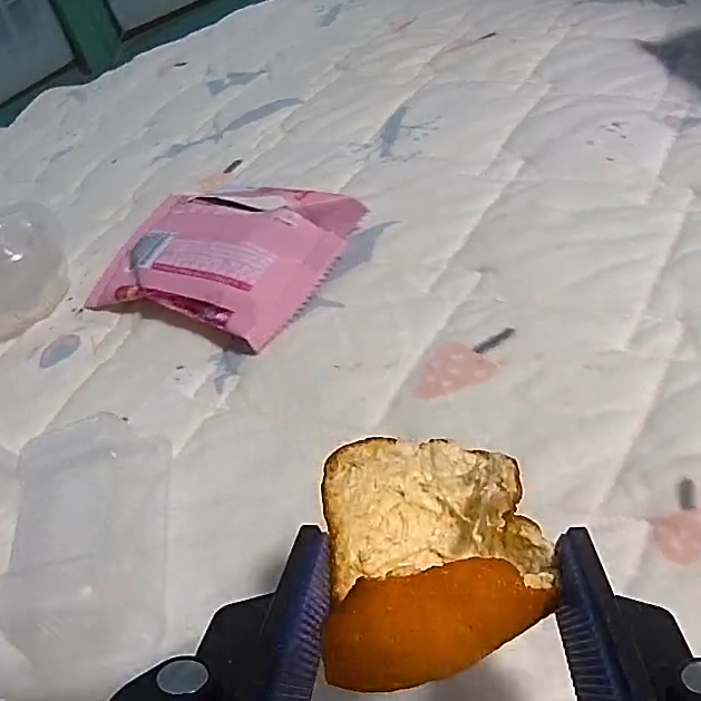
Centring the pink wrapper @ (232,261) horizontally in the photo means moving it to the right.
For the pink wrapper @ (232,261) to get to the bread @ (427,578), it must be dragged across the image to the right.
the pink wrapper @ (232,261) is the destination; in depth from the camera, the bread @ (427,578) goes farther
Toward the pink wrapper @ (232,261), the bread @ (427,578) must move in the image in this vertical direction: up.
